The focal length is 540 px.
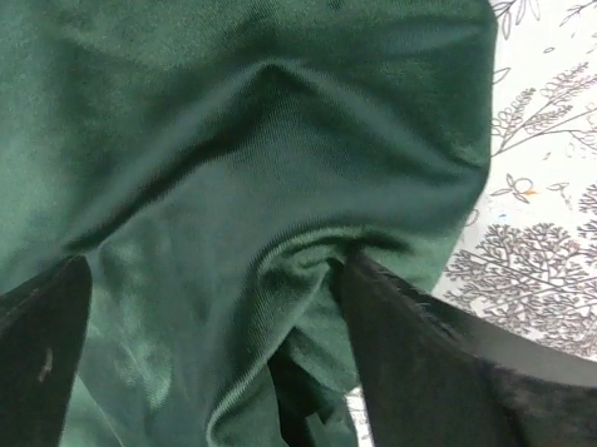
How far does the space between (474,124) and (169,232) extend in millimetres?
88

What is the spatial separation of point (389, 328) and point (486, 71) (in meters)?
0.074

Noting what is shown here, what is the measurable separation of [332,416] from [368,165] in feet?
0.296

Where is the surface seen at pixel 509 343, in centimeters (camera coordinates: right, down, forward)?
(3.3, 1.9, 9.2)

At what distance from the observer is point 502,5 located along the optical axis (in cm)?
16.9

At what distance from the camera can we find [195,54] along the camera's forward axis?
0.487 feet

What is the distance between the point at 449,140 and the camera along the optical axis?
0.495 ft

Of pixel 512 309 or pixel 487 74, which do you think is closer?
pixel 487 74

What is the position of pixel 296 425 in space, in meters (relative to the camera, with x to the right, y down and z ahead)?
(-0.001, 0.064, 0.177)

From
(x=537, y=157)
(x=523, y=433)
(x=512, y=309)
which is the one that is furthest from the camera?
(x=512, y=309)

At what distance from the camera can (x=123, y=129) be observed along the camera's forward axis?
0.156m

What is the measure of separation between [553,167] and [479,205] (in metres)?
0.026

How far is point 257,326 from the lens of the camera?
0.145 m

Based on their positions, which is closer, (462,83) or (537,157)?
(462,83)

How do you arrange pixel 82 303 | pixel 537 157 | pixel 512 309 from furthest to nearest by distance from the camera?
pixel 512 309
pixel 537 157
pixel 82 303

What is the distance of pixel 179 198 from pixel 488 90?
0.088 metres

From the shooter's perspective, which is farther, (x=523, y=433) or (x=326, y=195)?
(x=326, y=195)

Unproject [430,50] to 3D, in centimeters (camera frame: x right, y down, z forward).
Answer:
(3.3, -4.4, 14.2)

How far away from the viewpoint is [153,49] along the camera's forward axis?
14.8 cm

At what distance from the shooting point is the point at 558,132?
187 mm

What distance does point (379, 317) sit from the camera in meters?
0.122

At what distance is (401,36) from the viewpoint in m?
0.141
